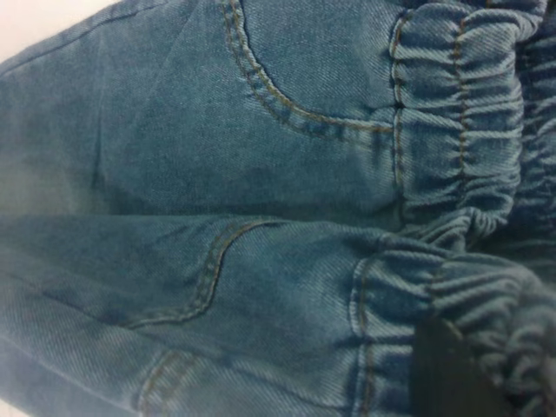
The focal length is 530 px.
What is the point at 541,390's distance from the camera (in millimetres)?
113

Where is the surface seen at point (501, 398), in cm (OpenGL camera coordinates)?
(3.8, -3.1, -8.9)

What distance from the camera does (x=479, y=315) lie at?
121 millimetres

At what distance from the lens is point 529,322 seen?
118 millimetres

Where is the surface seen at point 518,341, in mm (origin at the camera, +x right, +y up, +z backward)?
(55, -29, -121)

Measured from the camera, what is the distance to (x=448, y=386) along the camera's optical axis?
9.3cm

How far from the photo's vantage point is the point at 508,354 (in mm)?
118

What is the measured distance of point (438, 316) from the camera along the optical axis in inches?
4.94

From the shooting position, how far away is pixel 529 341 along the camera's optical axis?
4.60 inches

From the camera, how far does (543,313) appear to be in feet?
0.385

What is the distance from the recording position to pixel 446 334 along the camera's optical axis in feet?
0.370
